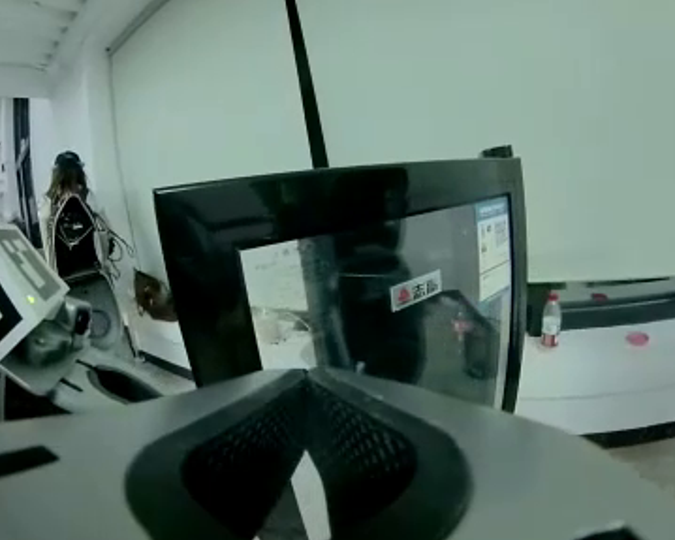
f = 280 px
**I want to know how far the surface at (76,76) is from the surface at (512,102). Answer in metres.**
approx. 2.871 metres

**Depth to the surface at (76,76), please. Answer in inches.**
approx. 53.6 inches

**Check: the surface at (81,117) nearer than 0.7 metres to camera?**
no

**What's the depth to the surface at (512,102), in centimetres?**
approx. 78.0 centimetres

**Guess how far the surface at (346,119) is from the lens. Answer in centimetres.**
approx. 103.5 centimetres

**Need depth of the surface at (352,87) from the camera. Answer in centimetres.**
approx. 97.9 centimetres

